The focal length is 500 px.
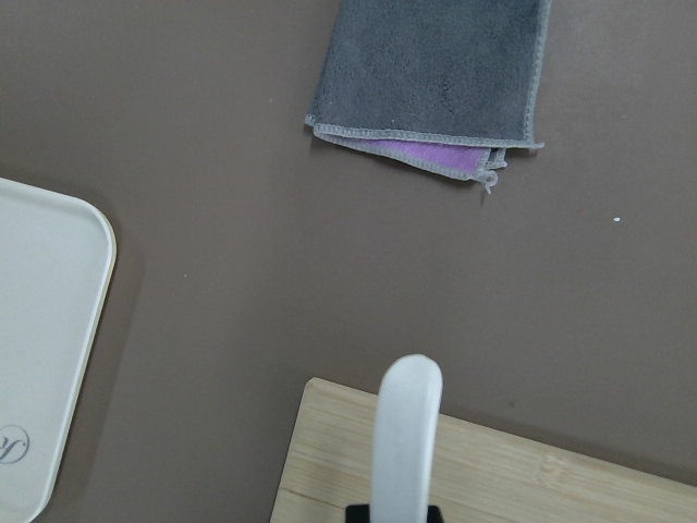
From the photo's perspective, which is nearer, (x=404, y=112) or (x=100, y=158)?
(x=404, y=112)

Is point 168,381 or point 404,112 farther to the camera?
point 168,381

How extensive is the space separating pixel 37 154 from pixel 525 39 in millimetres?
326

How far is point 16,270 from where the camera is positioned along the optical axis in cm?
34.1

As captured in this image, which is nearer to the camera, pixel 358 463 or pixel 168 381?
pixel 358 463

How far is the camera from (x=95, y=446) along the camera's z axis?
32.8 centimetres

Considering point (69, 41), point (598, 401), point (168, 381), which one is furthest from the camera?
point (69, 41)

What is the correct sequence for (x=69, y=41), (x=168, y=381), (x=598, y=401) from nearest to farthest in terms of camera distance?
1. (x=598, y=401)
2. (x=168, y=381)
3. (x=69, y=41)

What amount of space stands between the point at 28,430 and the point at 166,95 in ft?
0.79

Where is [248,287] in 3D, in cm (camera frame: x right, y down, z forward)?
(-6.4, 1.7, 31.9)

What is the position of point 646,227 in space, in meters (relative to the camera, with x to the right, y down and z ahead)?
(0.169, -0.019, 0.287)

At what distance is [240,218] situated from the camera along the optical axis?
322 mm

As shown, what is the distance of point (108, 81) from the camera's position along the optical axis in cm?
34.0

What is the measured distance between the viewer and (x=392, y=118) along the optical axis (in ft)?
0.99

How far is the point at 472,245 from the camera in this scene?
0.30 metres

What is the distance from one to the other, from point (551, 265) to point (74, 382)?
0.31m

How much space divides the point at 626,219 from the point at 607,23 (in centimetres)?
11.7

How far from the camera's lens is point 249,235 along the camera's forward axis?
1.052 feet

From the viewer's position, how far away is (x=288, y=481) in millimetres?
292

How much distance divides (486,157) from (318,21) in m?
0.14

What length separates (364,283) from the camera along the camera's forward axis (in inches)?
12.16

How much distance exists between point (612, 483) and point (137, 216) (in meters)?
0.32

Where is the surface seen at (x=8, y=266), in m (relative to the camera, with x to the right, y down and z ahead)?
(-0.233, 0.004, 0.343)
